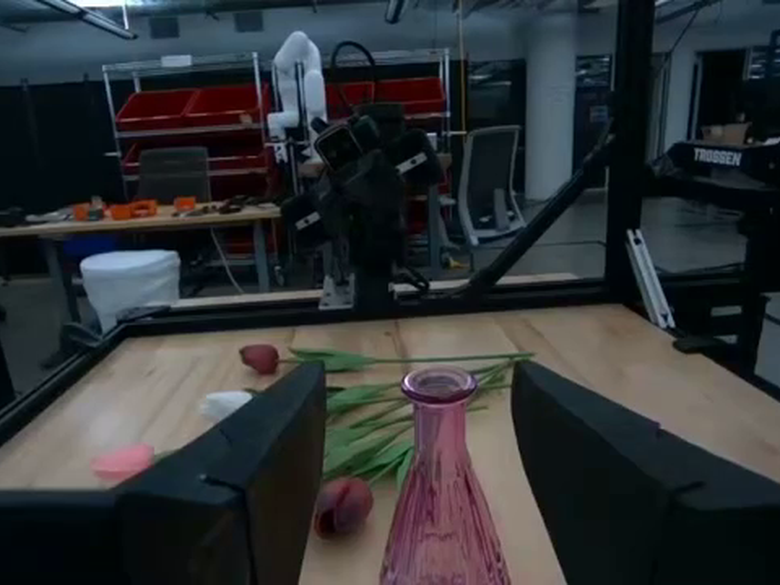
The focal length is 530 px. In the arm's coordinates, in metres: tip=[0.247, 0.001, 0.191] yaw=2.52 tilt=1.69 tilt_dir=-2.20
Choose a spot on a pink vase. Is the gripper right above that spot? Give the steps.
Pink vase: at (442, 545)
Spot straight below the gripper: below the picture
Offset right in the picture ~ 0.011 m
Offset up in the picture ~ 0.106 m
Picture right, in the arm's axes = (cos(yaw), sin(yaw)) = (cos(2.52), sin(2.52)) = (-0.813, 0.582)
Picture up, in the arm's axes = (-sin(yaw), cos(yaw)) = (-0.582, -0.813)
Move = offset right * picture right + offset up * picture up = 0.011 * (-0.813, 0.582) + 0.106 * (-0.582, -0.813) = (-0.071, -0.080) m
Target = tip + move = (0.247, 0.001) + (-0.071, -0.080) = (0.176, -0.079) m
Distance to move = sqrt((-0.071)**2 + (-0.080)**2) = 0.107 m
Lined up (within 0.02 m)? 0.107 >= 0.02, so no
